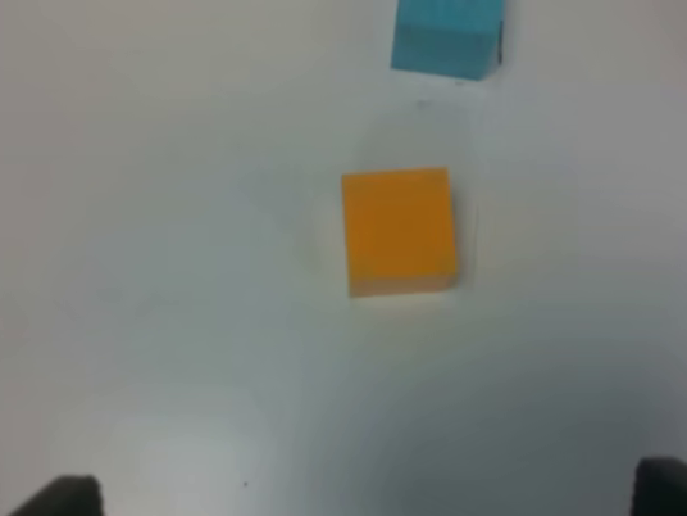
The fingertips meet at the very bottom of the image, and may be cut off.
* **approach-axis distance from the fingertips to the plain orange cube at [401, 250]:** 7 in.
